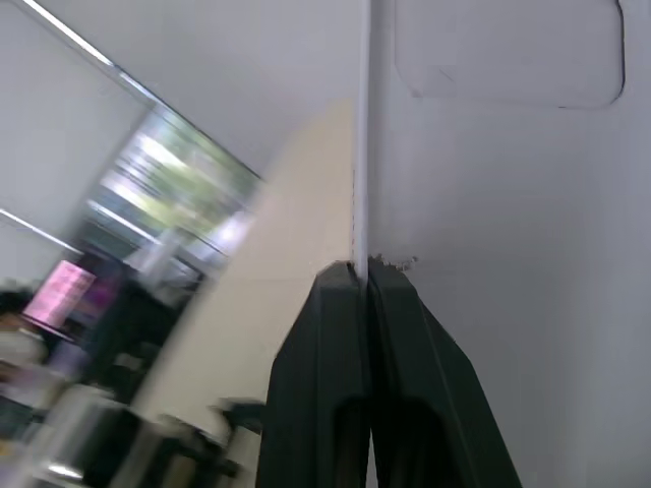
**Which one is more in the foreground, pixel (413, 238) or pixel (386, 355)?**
Pixel (386, 355).

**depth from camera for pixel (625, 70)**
Around 135 mm.

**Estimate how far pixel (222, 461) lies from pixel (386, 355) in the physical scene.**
Around 256 mm.

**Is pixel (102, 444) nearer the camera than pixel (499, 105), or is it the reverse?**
Pixel (499, 105).

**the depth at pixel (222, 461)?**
Around 271 mm.

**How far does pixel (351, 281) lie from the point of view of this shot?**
Around 79 mm.

